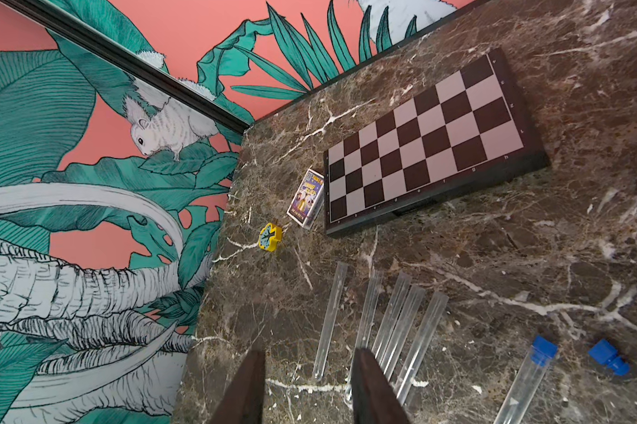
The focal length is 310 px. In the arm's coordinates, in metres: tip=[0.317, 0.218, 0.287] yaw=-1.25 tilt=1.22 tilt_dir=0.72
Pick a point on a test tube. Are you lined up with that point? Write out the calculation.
Test tube: at (535, 365)
Where the gripper would land if lowered straight down: (552, 381)
Error right in the picture ≈ -0.008 m
Error up in the picture ≈ 0.011 m
Picture right, in the arm's axes = (cos(yaw), sin(yaw)) = (cos(-1.25), sin(-1.25)) = (0.315, -0.949)
Picture up, in the arm's axes = (-sin(yaw), cos(yaw)) = (0.949, 0.315)
Move = error right * picture right + error up * picture up = -0.008 * (0.315, -0.949) + 0.011 * (0.949, 0.315) = (0.008, 0.011) m
Target = tip + move = (0.317, 0.218) + (0.008, 0.011) = (0.325, 0.229) m
Distance to move = sqrt(0.008^2 + 0.011^2) = 0.014 m
Lined up (within 0.02 m)? 0.014 < 0.02, so yes
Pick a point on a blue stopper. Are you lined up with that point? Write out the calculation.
Blue stopper: at (602, 352)
Where the gripper would land if lowered straight down: (552, 381)
Error right in the picture ≈ 0.041 m
Error up in the picture ≈ 0.017 m
Picture right, in the arm's axes = (cos(yaw), sin(yaw)) = (cos(-1.25), sin(-1.25)) = (0.315, -0.949)
Picture up, in the arm's axes = (-sin(yaw), cos(yaw)) = (0.949, 0.315)
Move = error right * picture right + error up * picture up = 0.041 * (0.315, -0.949) + 0.017 * (0.949, 0.315) = (0.029, -0.034) m
Target = tip + move = (0.317, 0.218) + (0.029, -0.034) = (0.346, 0.184) m
Distance to move = sqrt(0.029^2 + (-0.034)^2) = 0.045 m
Lined up (within 0.02 m)? 0.045 >= 0.02, so no
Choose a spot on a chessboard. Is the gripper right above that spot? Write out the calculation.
Chessboard: at (456, 141)
Where the gripper would land if lowered straight down: (552, 381)
Error right in the picture ≈ -0.006 m
Error up in the picture ≈ 0.222 m
Picture right, in the arm's axes = (cos(yaw), sin(yaw)) = (cos(-1.25), sin(-1.25)) = (0.315, -0.949)
Picture up, in the arm's axes = (-sin(yaw), cos(yaw)) = (0.949, 0.315)
Move = error right * picture right + error up * picture up = -0.006 * (0.315, -0.949) + 0.222 * (0.949, 0.315) = (0.209, 0.076) m
Target = tip + move = (0.317, 0.218) + (0.209, 0.076) = (0.526, 0.294) m
Distance to move = sqrt(0.209^2 + 0.076^2) = 0.222 m
Lined up (within 0.02 m)? 0.222 >= 0.02, so no
